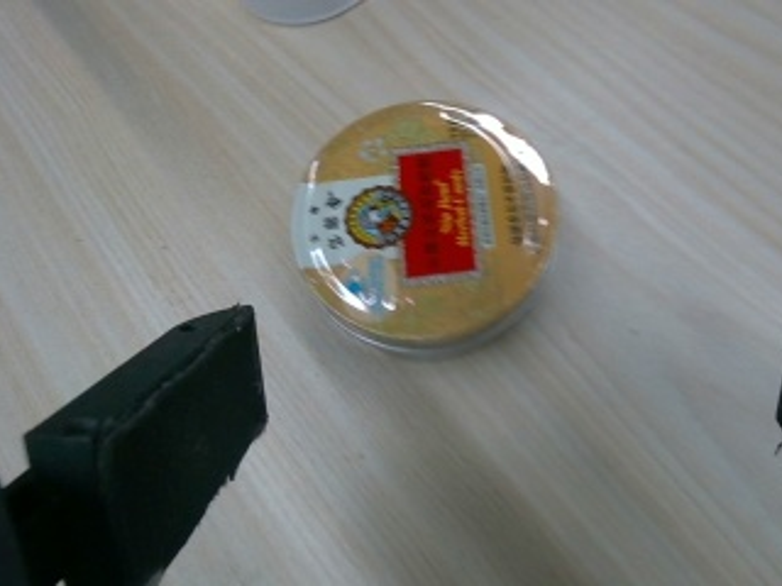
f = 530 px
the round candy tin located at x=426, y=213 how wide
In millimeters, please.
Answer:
67 millimeters
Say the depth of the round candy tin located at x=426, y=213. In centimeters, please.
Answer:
13.6 centimeters
